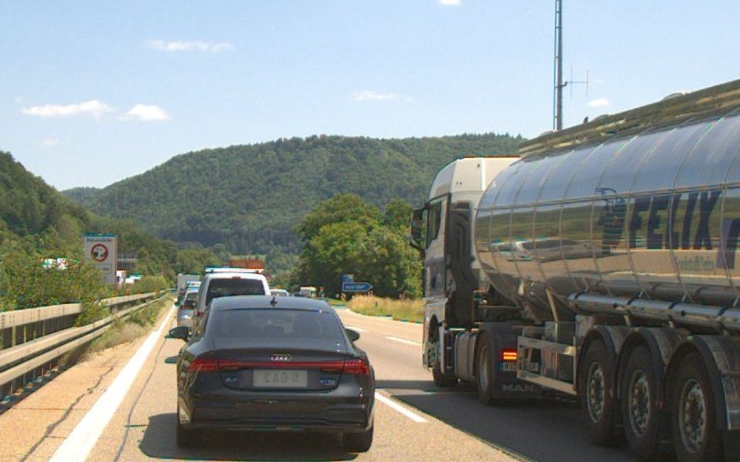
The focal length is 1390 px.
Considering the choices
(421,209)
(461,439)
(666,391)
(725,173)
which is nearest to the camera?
(725,173)

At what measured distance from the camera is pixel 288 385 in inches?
479

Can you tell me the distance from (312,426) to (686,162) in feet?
13.5

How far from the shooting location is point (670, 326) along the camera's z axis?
41.4 ft

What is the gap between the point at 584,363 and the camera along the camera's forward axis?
1628cm

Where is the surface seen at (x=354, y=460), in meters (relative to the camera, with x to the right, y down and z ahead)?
(-0.14, 1.94, 12.27)

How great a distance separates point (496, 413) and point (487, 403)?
785 mm

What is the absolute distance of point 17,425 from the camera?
1471cm

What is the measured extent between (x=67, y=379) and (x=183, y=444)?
33.1 feet

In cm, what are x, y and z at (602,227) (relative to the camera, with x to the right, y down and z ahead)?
(242, -2, 1491)

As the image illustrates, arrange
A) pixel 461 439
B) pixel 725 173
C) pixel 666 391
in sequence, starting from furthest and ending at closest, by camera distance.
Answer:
pixel 461 439 → pixel 666 391 → pixel 725 173

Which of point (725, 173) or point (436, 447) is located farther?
point (436, 447)

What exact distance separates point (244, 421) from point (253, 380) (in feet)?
1.14

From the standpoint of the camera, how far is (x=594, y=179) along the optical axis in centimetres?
1584

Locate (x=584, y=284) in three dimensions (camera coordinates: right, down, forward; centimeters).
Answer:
(245, 60, 1628)

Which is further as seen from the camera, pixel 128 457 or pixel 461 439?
pixel 461 439

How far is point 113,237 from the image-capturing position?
185ft

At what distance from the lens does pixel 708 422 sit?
1162 cm

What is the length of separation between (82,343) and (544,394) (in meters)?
10.1

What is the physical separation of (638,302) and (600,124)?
3870 mm

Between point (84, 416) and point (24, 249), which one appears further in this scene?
point (24, 249)

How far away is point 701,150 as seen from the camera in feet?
41.3

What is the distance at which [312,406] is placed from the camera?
39.3 feet
